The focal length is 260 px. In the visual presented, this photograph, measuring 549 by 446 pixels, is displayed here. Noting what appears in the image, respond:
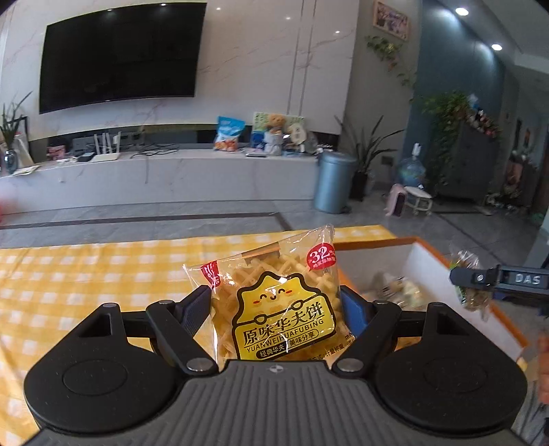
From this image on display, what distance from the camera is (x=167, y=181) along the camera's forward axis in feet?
4.842

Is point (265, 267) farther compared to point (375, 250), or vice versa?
point (375, 250)

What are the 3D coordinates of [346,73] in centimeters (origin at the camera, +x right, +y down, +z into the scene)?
(55.1, -121.1, 168.3)

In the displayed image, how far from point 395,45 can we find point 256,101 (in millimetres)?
1378

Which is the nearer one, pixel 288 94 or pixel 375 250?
pixel 375 250

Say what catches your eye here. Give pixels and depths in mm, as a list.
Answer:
- orange-rimmed white box (422,261): 395 mm
- TV stand (164,175): 1452 mm
- grey bin (333,182): 1621 mm
- yellow checked tablecloth (85,285): 349 mm
- cloth (172,244): 492 mm
- yellow waffle snack packet (281,309): 123 mm

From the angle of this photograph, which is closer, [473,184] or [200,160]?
[200,160]

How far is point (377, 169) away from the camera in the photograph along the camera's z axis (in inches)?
87.17

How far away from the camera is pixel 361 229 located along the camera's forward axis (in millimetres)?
662

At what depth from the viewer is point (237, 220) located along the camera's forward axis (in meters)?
1.471

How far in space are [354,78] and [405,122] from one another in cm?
68.5

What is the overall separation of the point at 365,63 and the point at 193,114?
1.407 meters

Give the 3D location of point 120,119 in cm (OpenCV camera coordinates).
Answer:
(-104.5, -73.9, 138.9)

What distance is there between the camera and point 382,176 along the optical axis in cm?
226.3

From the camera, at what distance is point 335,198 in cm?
167.1

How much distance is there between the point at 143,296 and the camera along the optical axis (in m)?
0.362

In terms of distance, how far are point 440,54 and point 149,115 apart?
2.692 m

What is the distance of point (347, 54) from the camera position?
1.610 m
